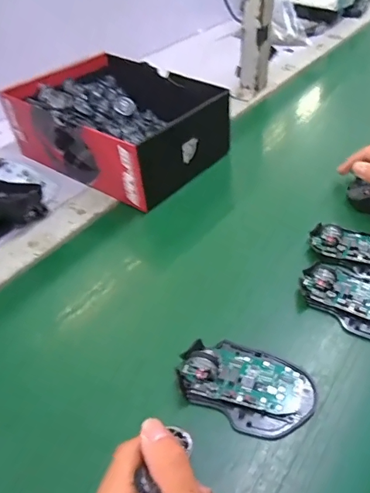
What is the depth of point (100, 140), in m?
0.537
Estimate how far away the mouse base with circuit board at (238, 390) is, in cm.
35.3
